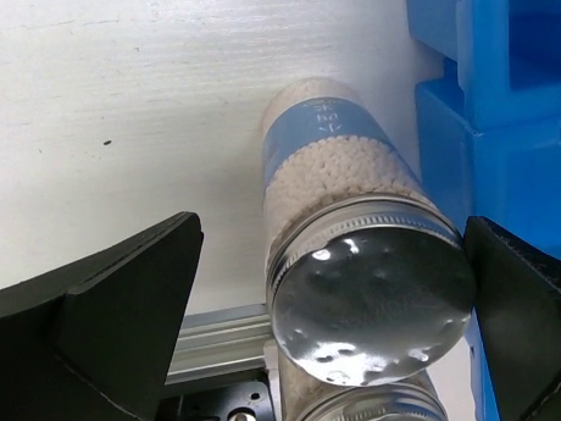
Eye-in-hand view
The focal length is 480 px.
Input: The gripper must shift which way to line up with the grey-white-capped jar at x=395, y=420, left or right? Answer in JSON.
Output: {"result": "right"}
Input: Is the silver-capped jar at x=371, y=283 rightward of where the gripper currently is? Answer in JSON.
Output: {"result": true}
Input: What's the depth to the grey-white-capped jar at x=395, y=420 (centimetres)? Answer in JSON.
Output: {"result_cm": 15.1}
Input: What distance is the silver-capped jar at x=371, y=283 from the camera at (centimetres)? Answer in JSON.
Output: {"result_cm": 12.6}
